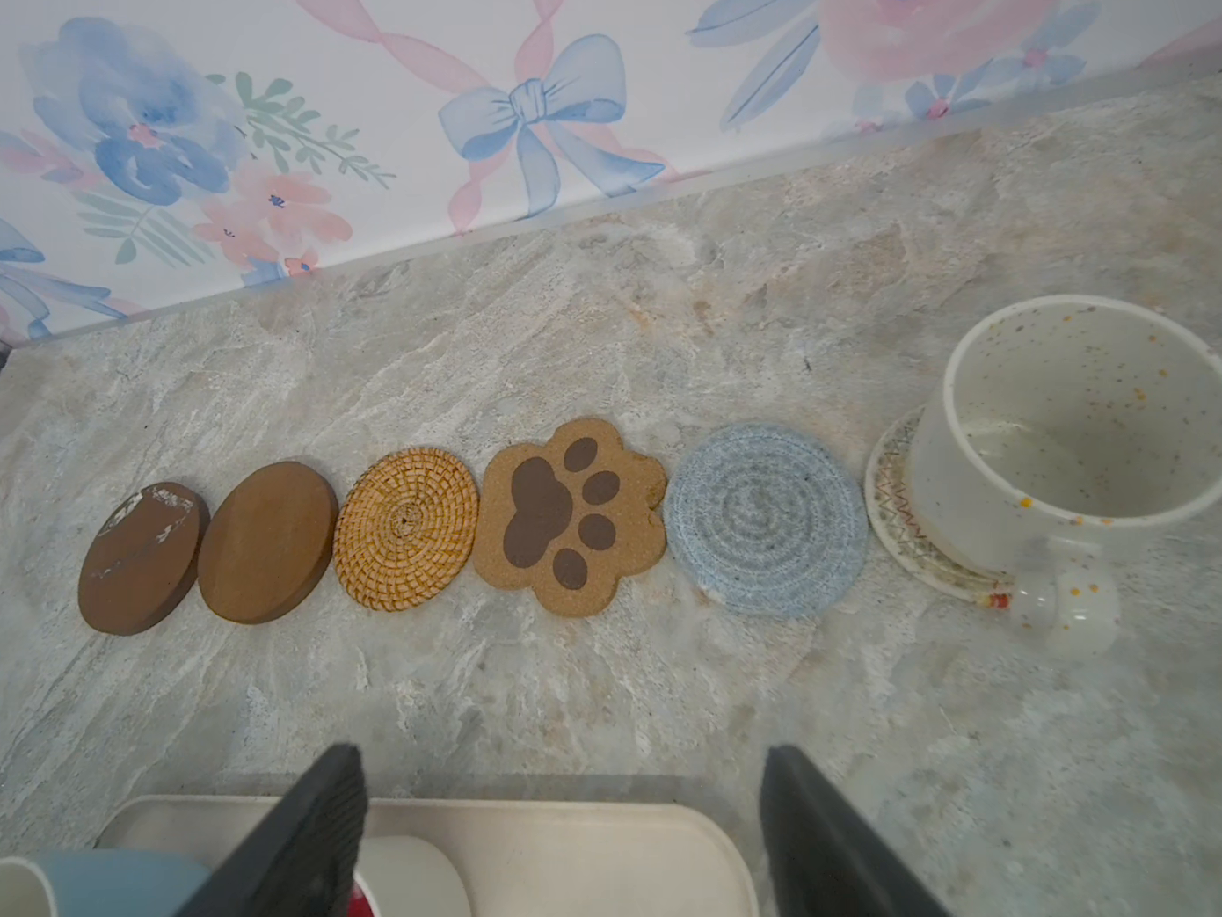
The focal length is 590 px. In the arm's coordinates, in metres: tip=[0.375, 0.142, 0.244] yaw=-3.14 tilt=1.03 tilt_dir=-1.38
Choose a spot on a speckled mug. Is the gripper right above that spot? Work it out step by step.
Speckled mug: pixel (1078, 425)
Going straight down, the gripper lands at: (697, 801)
Gap right in the image ≈ 0.196 m
Gap up in the image ≈ 0.139 m
Image right, in the arm's axes = (cos(yaw), sin(yaw)) = (cos(-3.14), sin(-3.14)) = (-1.000, -0.002)
Image up, in the arm's axes = (-sin(yaw), cos(yaw)) = (0.002, -1.000)
Move = gap right · image right + gap up · image up = 0.196 · (-1.000, -0.002) + 0.139 · (0.002, -1.000) = (-0.196, -0.139) m
Goal = tip + move = (0.375, 0.142) + (-0.196, -0.139) = (0.179, 0.003) m
Length of the move = √((-0.196)² + (-0.139)²) = 0.240 m
Lined up (within 0.02 m)? 0.240 ≥ 0.02, so no
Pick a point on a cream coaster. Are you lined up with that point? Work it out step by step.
Cream coaster: pixel (889, 477)
Going straight down, the gripper lands at: (697, 801)
Gap right in the image ≈ 0.119 m
Gap up in the image ≈ 0.138 m
Image right, in the arm's axes = (cos(yaw), sin(yaw)) = (cos(-3.14), sin(-3.14)) = (-1.000, -0.002)
Image up, in the arm's axes = (-sin(yaw), cos(yaw)) = (0.002, -1.000)
Move = gap right · image right + gap up · image up = 0.119 · (-1.000, -0.002) + 0.138 · (0.002, -1.000) = (-0.119, -0.138) m
Goal = tip + move = (0.375, 0.142) + (-0.119, -0.138) = (0.256, 0.004) m
Length of the move = √((-0.119)² + (-0.138)²) = 0.182 m
Lined up (within 0.02 m)? 0.182 ≥ 0.02, so no
